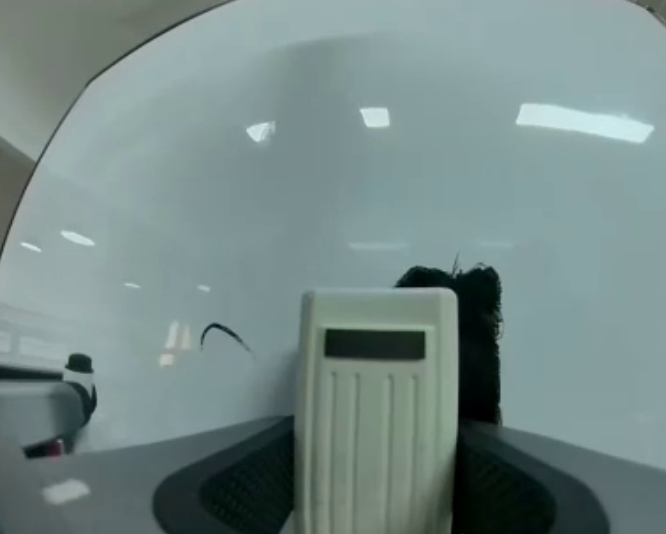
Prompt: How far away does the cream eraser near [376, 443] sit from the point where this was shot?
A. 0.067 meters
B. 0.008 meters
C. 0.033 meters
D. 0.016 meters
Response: A

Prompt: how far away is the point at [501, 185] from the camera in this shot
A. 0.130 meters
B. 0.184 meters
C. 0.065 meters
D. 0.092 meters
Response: A

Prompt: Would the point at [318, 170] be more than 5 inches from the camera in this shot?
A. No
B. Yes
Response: B

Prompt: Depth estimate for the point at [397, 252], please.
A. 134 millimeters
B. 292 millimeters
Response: A

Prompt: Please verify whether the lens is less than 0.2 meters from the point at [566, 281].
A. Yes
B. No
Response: A

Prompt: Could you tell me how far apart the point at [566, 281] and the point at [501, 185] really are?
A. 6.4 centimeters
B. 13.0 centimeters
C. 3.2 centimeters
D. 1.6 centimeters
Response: A

